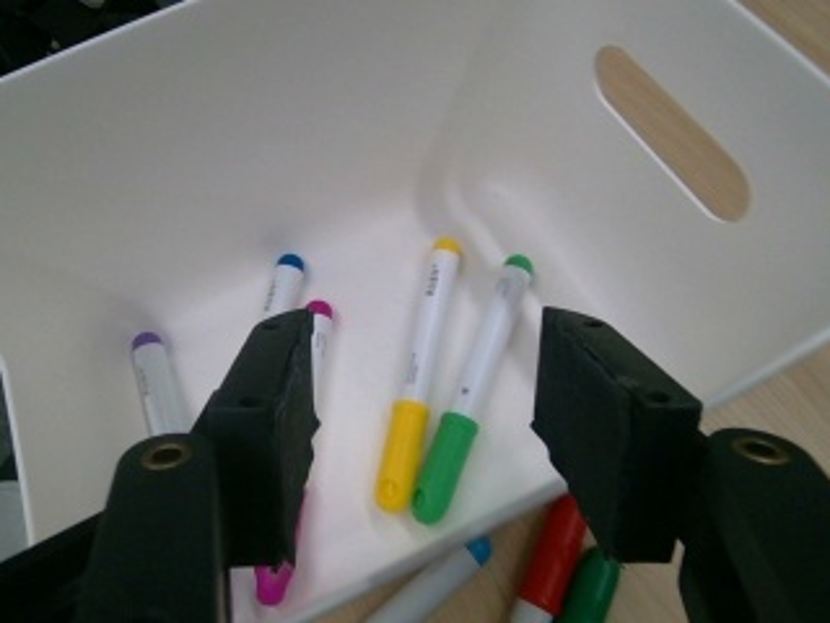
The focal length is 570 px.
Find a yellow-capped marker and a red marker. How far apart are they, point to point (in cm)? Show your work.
Yellow-capped marker: at (403, 450), depth ≈ 24.6 cm
Red marker: at (556, 556), depth ≈ 22.3 cm
Offset across the image ≈ 7.0 cm
Depth offset = 24.6 - 22.3 = 2.3 cm
Total distance = sqrt(offset across the image^2 + depth offset^2) = sqrt(7.0^2 + 2.3^2) = 7.4 cm
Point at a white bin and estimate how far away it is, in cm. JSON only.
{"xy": [73, 214], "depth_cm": 22.5}
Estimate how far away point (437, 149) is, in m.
0.288
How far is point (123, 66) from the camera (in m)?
0.190
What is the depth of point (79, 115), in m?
0.196
